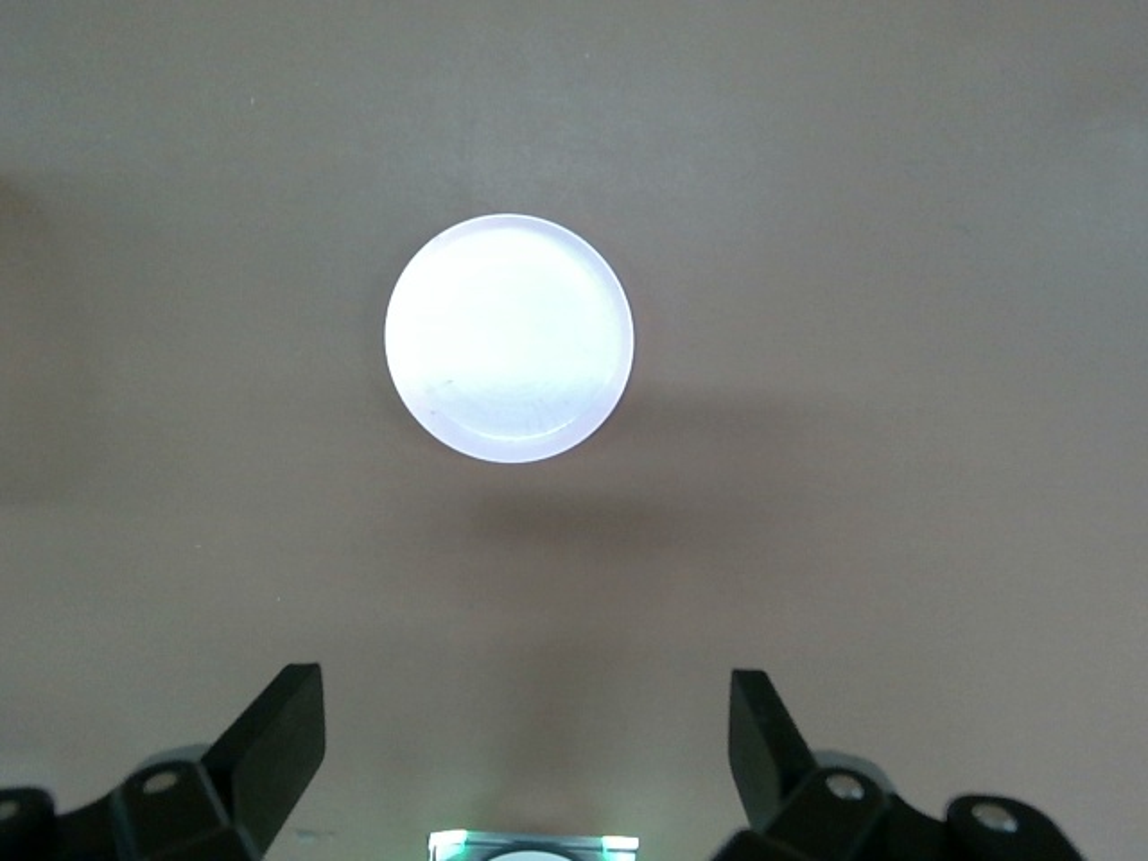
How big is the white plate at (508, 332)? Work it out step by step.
Real size ≈ 18.4 cm
Opposite edges: (421, 249), (597, 426)
Size in the image = √((597 − 421)² + (426 − 249)²) = 250 px
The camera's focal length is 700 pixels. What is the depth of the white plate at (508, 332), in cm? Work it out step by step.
Distance = focal length × real size ÷ size in the image = 700 × 18.4 ÷ 250 = 51.5 cm
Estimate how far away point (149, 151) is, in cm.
50.1
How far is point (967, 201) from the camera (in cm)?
51.2
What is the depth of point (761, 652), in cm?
59.9
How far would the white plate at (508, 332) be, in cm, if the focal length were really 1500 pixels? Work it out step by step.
Distance = focal length × real size ÷ size in the image = 1500 × 18.4 ÷ 250 = 110.4 cm
